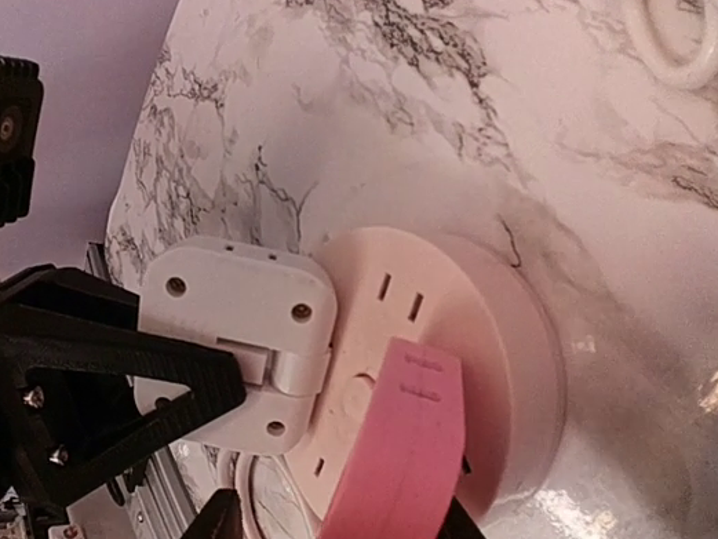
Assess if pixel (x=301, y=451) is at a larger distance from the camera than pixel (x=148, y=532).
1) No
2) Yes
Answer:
1
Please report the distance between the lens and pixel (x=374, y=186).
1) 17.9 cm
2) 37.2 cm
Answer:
1
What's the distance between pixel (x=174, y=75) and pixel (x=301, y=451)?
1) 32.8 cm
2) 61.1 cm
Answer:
1
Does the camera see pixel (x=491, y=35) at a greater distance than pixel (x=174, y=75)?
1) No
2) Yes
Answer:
1
